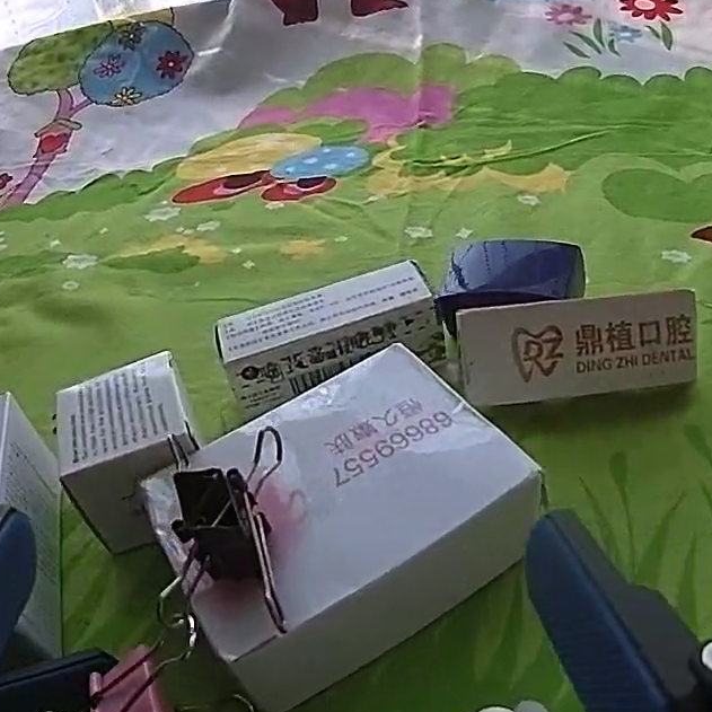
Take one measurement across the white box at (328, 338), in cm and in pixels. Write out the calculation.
Physical size ≈ 7.1 cm
Edge pixels: (223, 367), (436, 310)
Size in the image = √((436 − 223)² + (367 − 310)²) = 220 px
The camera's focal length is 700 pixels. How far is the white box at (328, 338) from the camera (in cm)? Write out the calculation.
Distance from the camera = focal length × physical size / size in the image = 700 × 7.1 / 220 = 22.6 cm
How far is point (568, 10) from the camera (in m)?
0.42
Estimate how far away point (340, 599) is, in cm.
14.4
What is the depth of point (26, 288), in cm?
35.3
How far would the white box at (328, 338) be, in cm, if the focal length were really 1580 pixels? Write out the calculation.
Distance from the camera = focal length × physical size / size in the image = 1580 × 7.1 / 220 = 51.0 cm
